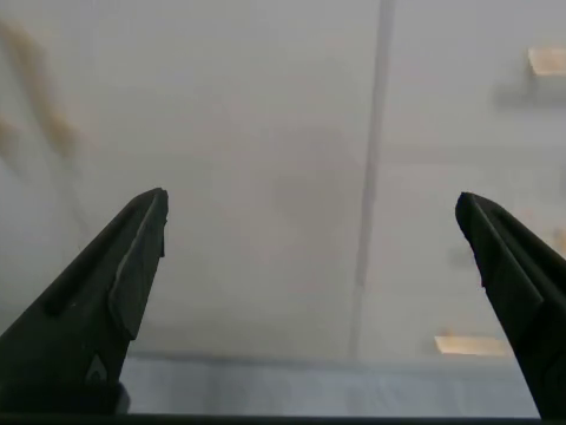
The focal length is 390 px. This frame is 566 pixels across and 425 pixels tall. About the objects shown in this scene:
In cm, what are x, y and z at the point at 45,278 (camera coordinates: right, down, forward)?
(-34.0, 9.4, 55.4)

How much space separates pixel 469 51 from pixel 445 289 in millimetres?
294

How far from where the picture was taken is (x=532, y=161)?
36.9 cm

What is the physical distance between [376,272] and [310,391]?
294mm

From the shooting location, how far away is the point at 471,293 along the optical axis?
0.489 meters

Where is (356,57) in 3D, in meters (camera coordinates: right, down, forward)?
(0.062, -0.131, 0.325)

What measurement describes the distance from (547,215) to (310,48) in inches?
11.96

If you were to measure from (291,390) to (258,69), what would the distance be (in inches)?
21.04

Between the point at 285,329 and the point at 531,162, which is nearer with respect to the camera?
the point at 531,162

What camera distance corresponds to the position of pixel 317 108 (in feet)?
1.168

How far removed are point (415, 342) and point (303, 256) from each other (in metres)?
0.236

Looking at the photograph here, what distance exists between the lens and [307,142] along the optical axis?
0.379m

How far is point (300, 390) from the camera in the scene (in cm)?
65.7

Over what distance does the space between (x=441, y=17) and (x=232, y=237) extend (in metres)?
0.311

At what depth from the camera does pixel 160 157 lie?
1.334 ft

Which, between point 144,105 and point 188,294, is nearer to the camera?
point 144,105

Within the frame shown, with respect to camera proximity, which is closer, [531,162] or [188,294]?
[531,162]

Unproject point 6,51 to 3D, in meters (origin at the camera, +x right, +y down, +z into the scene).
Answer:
(-0.250, -0.146, 0.350)

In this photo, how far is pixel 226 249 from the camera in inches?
19.00

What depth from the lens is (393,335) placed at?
559mm

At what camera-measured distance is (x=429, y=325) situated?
1.764 ft
